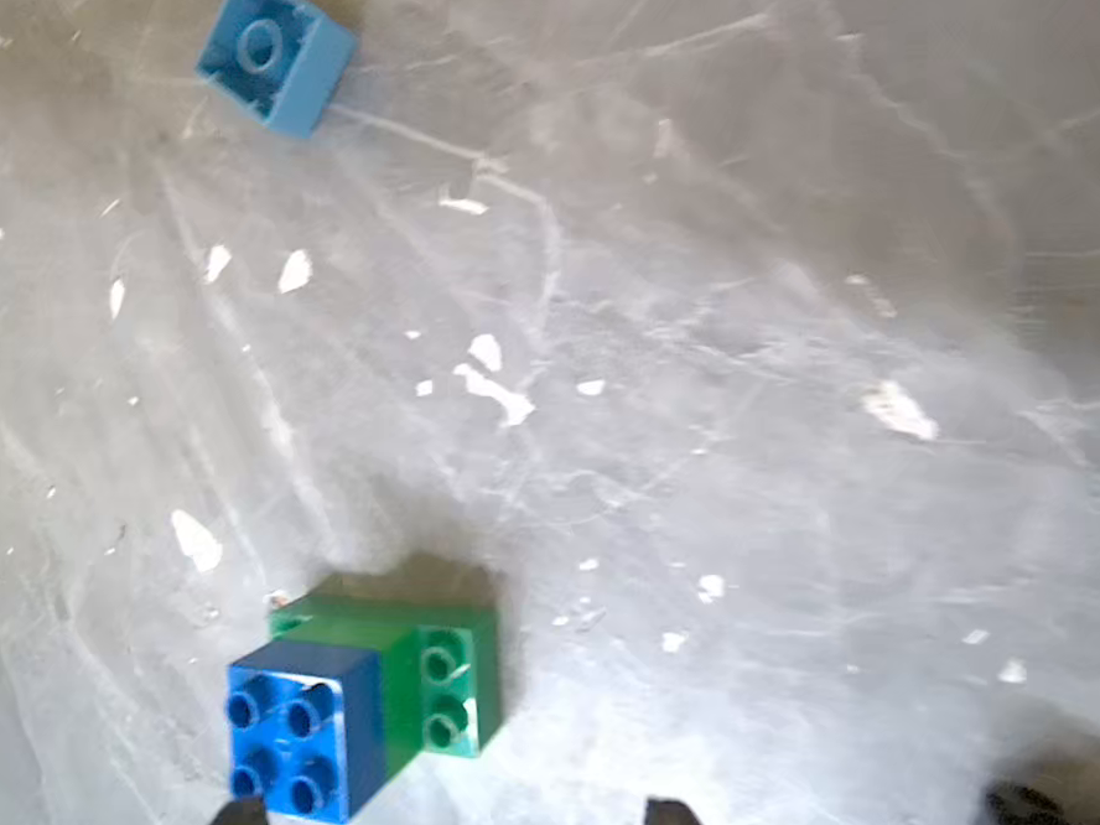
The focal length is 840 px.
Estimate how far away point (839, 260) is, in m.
0.197
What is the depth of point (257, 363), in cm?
26.2
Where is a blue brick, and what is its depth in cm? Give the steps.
Position in the image: (275, 60)
Edges: (216, 24), (335, 87)
Span in the image = √((335 − 216)² + (87 − 24)²) = 135 px
Actual span ≈ 3.8 cm
Distance from the camera = focal length × actual span ÷ span in the image = 840 × 3.8 ÷ 135 = 23.6 cm
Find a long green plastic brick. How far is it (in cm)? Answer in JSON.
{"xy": [456, 668], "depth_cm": 21.5}
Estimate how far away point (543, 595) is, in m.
0.227
